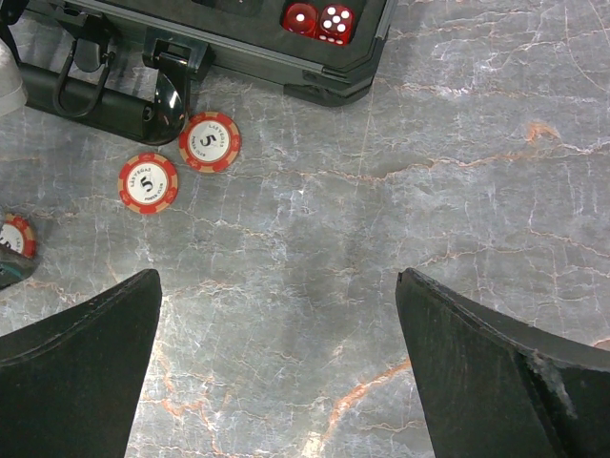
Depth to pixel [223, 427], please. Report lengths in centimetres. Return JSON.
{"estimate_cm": 25.1}

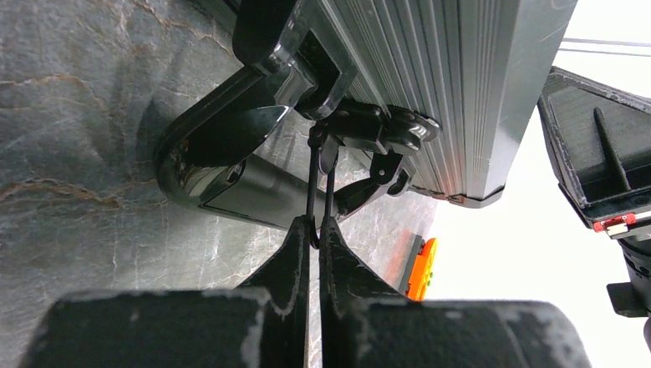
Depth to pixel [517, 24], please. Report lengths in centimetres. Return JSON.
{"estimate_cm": 6.9}

